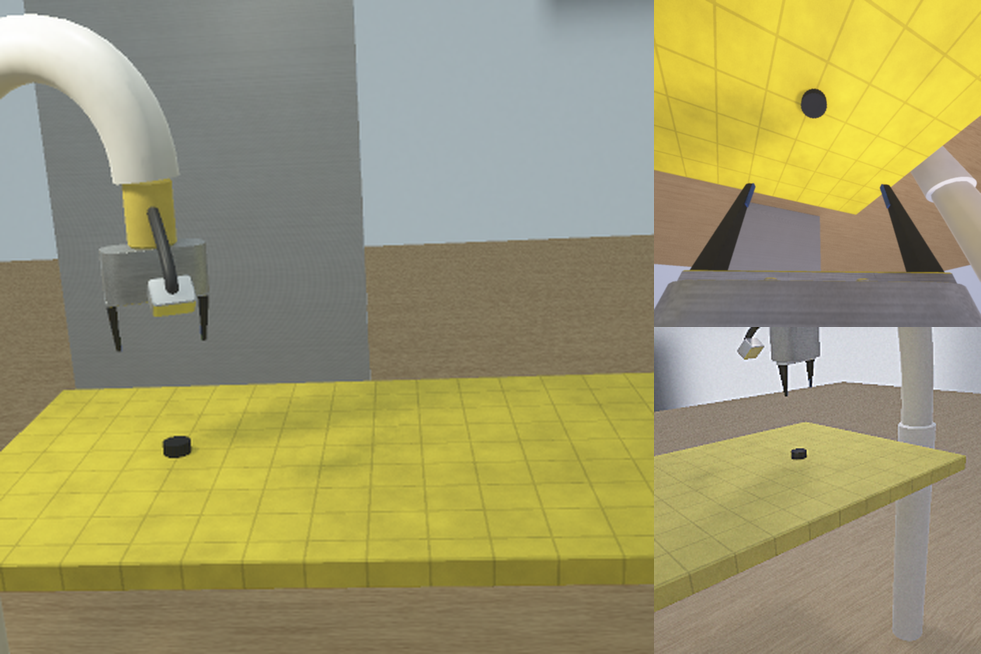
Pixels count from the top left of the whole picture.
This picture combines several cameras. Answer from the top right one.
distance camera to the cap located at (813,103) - 8 inches
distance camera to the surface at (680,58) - 7 inches
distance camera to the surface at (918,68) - 7 inches
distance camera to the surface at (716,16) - 6 inches
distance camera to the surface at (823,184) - 13 inches
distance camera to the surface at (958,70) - 7 inches
